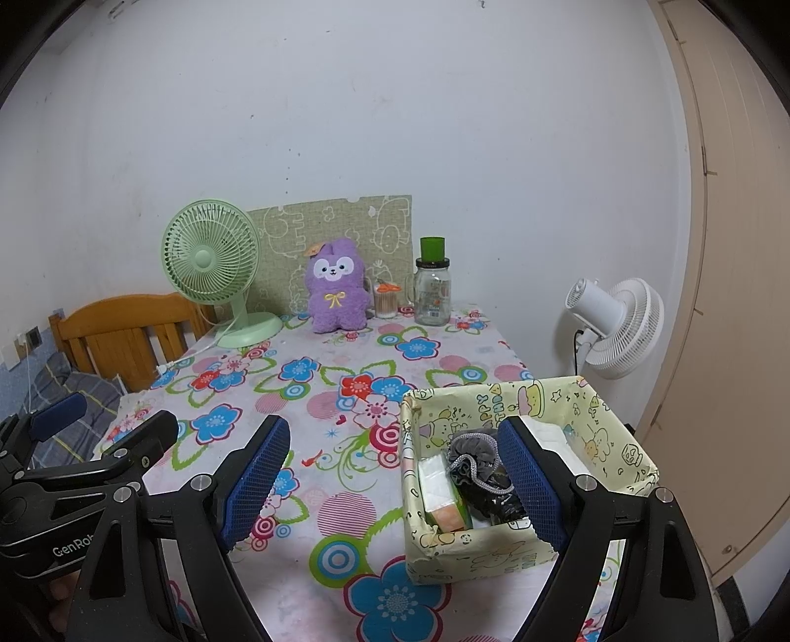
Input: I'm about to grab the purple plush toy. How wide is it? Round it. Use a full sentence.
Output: The breadth of the purple plush toy is about 12 cm.
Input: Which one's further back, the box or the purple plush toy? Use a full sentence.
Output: Between the box and the purple plush toy, the more distant from the lens is the purple plush toy.
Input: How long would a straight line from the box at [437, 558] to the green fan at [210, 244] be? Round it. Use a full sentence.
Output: The real-world distance between the box at [437, 558] and the green fan at [210, 244] is approximately 58 cm.
